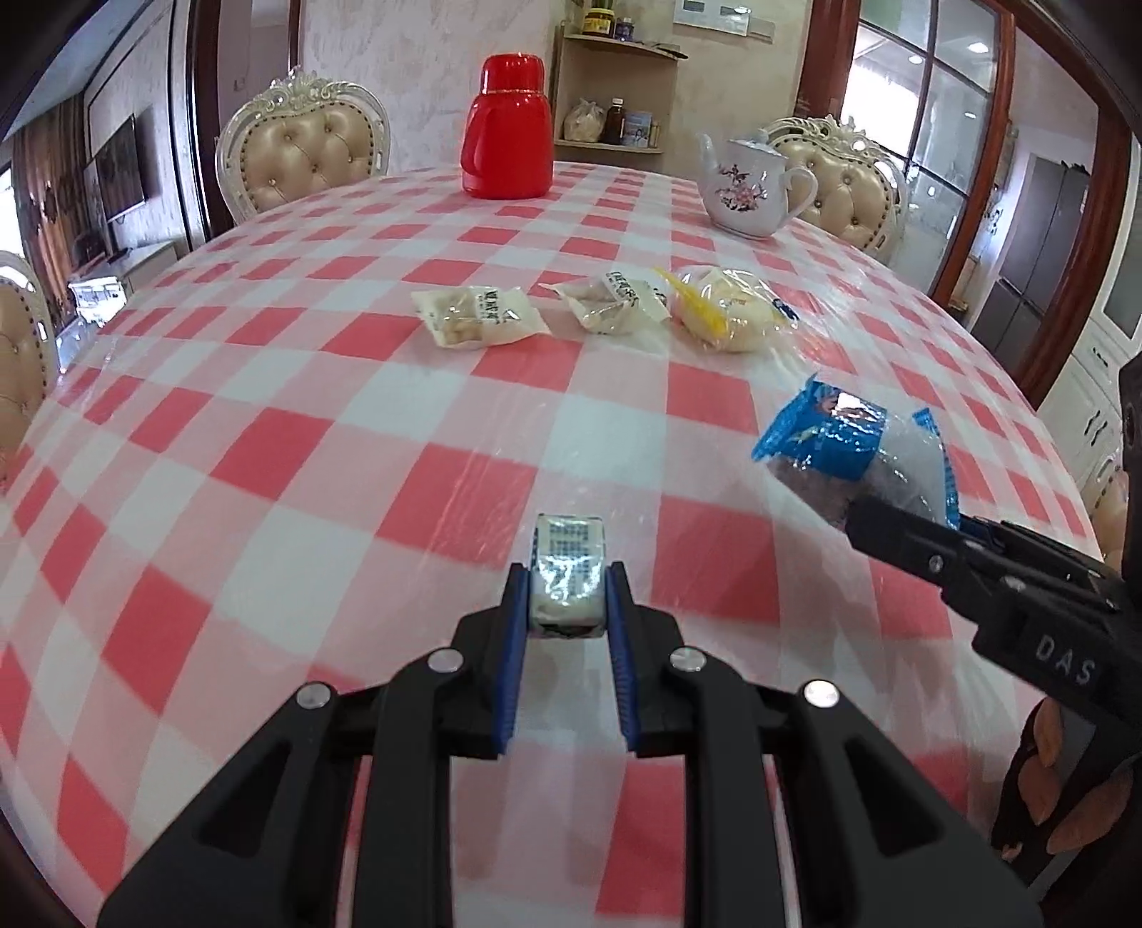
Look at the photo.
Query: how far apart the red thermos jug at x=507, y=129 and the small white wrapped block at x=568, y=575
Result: 0.615 m
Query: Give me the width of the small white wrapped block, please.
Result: 0.020 m
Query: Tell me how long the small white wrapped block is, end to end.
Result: 0.036 m
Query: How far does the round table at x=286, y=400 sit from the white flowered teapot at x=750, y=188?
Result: 0.594 m
